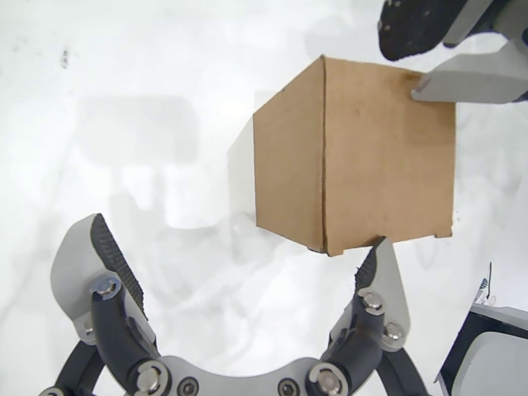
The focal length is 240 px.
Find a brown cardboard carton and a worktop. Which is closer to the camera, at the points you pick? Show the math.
Brown cardboard carton: pixel (355, 154), depth ≈ 9.9 cm
Worktop: pixel (28, 106), depth ≈ 12.7 cm
Comparison: 9.9 < 12.7
Answer: brown cardboard carton
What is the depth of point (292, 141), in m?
0.115
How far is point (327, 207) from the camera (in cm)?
9.8
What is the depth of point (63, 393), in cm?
6.4
